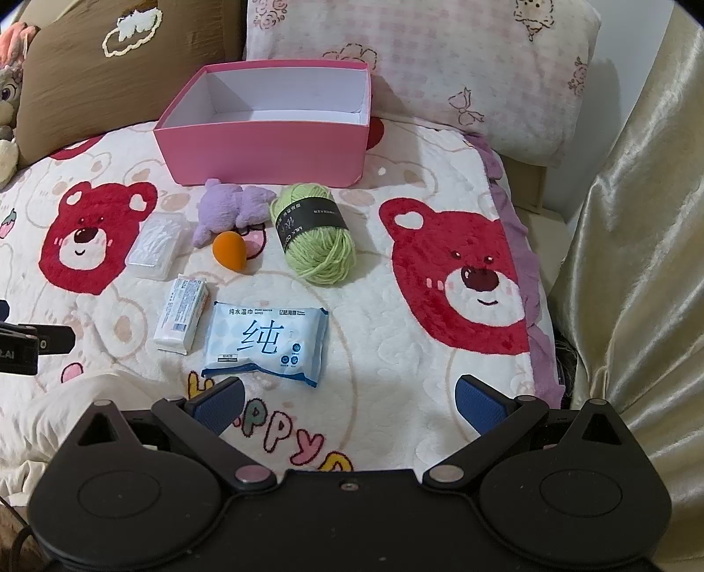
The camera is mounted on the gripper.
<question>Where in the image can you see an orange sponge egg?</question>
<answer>(229,249)</answer>
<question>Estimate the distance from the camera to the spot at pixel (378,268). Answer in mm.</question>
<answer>363 mm.</answer>
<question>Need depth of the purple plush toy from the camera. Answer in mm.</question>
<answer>360 mm.</answer>
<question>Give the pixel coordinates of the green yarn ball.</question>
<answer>(313,235)</answer>
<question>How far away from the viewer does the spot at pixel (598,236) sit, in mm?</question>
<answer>519 mm.</answer>
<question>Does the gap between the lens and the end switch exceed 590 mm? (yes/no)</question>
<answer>End switch not visible.</answer>
